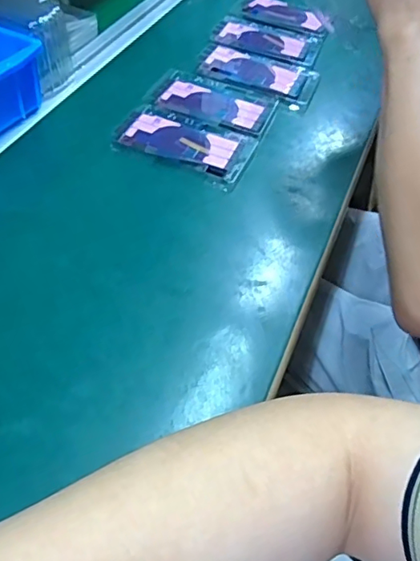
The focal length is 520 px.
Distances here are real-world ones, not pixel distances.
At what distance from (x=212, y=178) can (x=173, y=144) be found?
5.3cm

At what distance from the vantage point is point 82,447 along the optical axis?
30.4 centimetres

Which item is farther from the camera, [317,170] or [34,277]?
[317,170]

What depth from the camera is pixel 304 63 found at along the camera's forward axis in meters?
0.603

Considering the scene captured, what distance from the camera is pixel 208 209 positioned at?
44.4cm

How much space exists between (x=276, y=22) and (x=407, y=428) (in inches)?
22.30

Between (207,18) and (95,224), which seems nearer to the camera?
(95,224)

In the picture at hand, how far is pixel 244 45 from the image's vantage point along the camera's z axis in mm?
612

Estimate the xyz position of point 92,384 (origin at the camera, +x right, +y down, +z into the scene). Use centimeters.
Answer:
(-7.4, 6.6, 32.9)

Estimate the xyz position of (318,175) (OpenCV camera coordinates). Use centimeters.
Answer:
(10.1, -9.7, 48.2)

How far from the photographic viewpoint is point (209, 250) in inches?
16.43

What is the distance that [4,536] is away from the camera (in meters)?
0.217

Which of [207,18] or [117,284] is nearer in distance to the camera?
[117,284]

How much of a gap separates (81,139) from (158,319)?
20.9 centimetres

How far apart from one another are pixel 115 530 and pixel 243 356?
159 millimetres

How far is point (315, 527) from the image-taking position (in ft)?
0.799

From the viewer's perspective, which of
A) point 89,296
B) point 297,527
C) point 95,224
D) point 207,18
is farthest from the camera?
point 207,18

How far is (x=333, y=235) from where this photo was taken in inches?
16.80

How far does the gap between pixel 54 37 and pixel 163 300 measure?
0.969 feet

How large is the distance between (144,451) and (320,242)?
0.771 feet

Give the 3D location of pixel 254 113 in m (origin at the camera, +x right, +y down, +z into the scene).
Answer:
(0.045, -0.169, 0.524)

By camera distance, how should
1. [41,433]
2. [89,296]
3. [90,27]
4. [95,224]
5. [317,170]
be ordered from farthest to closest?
[90,27]
[317,170]
[95,224]
[89,296]
[41,433]

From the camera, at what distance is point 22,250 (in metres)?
0.392
